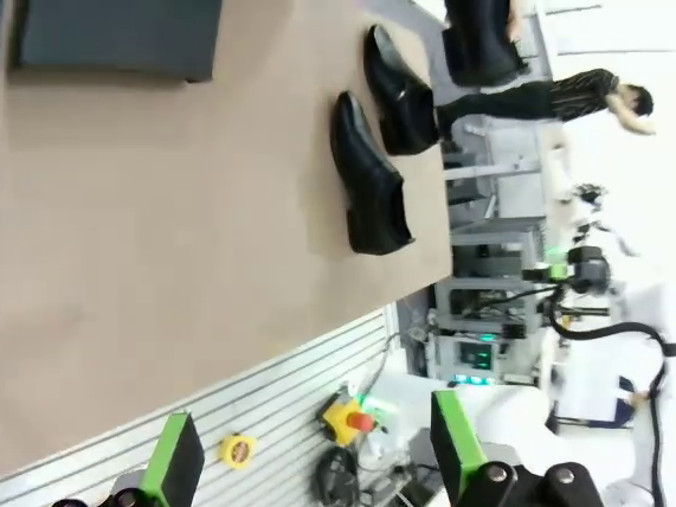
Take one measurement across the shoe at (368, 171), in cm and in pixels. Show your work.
True span ≈ 8.6 cm
Edges: (341, 177), (394, 167)
Span in the image = √((394 − 341)² + (177 − 167)²) = 54 px
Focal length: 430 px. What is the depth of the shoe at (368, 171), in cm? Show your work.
Depth = focal length × true span ÷ span in the image = 430 × 8.6 ÷ 54 = 68.5 cm
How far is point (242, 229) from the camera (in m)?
0.547
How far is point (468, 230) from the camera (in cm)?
275.7
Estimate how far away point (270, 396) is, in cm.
77.8
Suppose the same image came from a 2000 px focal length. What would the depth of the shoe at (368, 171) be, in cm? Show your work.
Depth = focal length × true span ÷ span in the image = 2000 × 8.6 ÷ 54 = 318.5 cm
